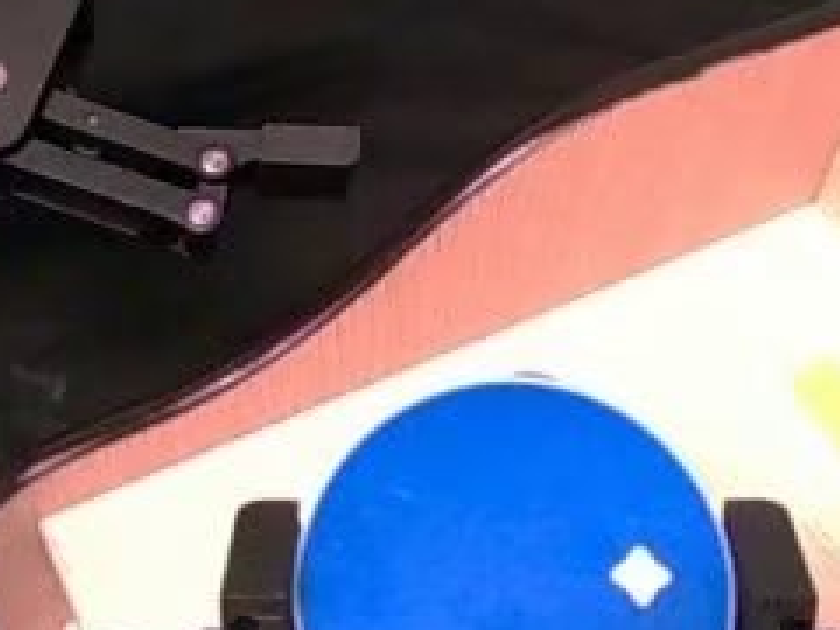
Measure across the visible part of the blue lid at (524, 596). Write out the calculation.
True size ≈ 4.6 cm
Endpoints: (299, 596), (729, 596)
Size in the image = 729 - 299 = 430 px
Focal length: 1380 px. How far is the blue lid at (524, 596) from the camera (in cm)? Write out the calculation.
Distance from the camera = focal length × true size / size in the image = 1380 × 4.6 / 430 = 14.8 cm
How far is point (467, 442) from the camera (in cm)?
15.7
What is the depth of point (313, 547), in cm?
15.1
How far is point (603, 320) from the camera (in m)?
0.272
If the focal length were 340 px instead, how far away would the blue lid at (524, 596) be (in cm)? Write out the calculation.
Distance from the camera = focal length × true size / size in the image = 340 × 4.6 / 430 = 3.6 cm
